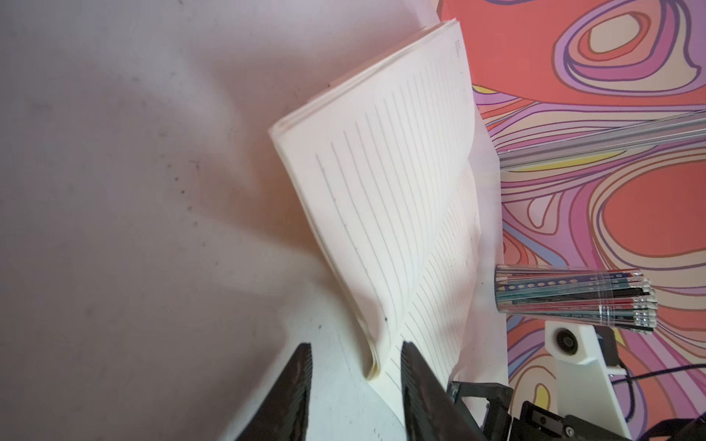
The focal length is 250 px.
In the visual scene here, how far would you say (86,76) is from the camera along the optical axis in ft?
0.20

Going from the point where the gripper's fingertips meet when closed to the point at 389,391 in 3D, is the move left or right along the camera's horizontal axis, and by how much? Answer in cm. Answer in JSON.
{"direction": "right", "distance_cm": 2.2}

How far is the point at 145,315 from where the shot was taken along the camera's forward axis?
68mm

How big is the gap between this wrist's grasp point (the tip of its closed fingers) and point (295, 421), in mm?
28

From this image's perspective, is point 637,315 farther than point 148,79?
Yes

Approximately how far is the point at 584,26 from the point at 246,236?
1.611 feet

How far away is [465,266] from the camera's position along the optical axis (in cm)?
29.3

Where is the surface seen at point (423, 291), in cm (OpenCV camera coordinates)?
(5.4, 5.6, 19.7)

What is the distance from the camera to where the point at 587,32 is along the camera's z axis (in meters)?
0.34

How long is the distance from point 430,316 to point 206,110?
20.1 centimetres

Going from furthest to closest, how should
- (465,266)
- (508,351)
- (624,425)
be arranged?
1. (508,351)
2. (465,266)
3. (624,425)

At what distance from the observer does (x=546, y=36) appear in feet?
1.14

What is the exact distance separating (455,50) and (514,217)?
1.795 feet

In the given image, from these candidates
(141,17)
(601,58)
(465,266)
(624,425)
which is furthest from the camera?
(601,58)

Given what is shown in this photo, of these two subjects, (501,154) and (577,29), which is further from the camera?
(501,154)

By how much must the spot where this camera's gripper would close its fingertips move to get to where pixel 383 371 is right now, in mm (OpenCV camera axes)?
(17, 38, 56)

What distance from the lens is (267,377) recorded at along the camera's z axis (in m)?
0.10

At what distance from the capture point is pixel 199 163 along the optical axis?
0.08m

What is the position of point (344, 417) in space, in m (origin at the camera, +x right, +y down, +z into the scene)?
(-0.005, 0.096, 0.126)

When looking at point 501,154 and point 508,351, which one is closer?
point 508,351

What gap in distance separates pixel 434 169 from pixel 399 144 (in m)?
0.05

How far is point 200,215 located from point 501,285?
479 mm

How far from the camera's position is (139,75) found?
70 mm

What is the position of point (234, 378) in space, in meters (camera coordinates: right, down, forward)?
(-0.042, 0.052, 0.086)

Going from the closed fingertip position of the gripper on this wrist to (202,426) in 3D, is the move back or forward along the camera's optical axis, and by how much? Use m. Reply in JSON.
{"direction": "back", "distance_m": 0.018}

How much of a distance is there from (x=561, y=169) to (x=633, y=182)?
11.8 cm

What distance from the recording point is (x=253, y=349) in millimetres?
91
